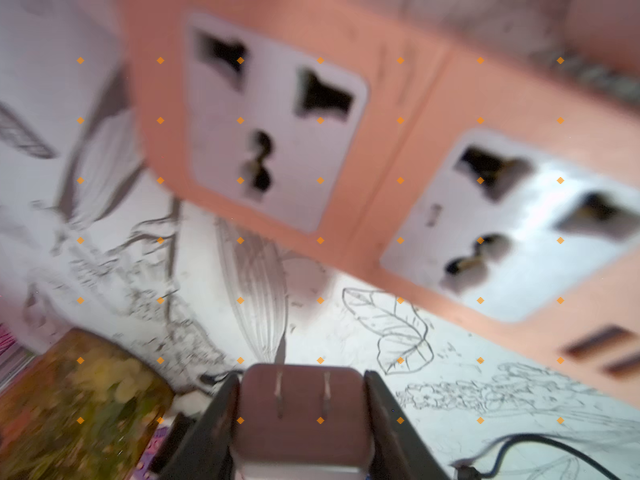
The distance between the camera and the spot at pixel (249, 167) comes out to 2.4 inches.
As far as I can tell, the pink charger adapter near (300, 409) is 2.9 inches from the camera.
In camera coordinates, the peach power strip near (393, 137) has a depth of 1.9 inches.
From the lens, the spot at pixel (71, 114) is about 4.1 inches away.
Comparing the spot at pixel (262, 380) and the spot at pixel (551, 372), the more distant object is the spot at pixel (551, 372).
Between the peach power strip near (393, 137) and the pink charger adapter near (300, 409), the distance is 2.7 inches.
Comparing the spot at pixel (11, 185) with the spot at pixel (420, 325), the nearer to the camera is the spot at pixel (420, 325).
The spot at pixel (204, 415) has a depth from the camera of 2.9 inches.
